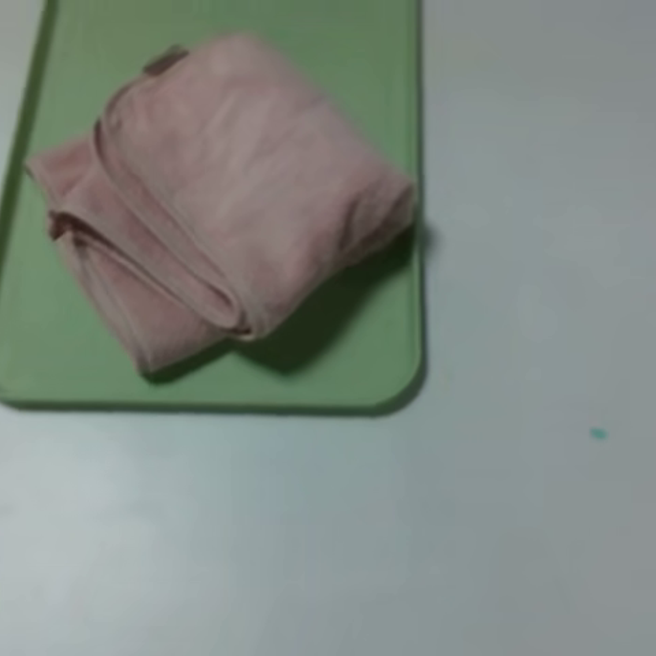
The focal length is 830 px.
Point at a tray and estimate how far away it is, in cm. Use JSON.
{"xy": [357, 81], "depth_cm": 54.8}
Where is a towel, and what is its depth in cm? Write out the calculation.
Position in the image: (222, 190)
Edge pixels: (85, 293), (334, 105)
Size in pixels = √((334 − 85)² + (293 − 105)²) = 312 px
Physical size ≈ 18.0 cm
Depth = focal length × physical size / size in pixels = 830 × 18.0 / 312 = 47.9 cm
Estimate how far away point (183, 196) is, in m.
0.46
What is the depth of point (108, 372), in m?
0.47
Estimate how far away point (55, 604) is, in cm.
42.6
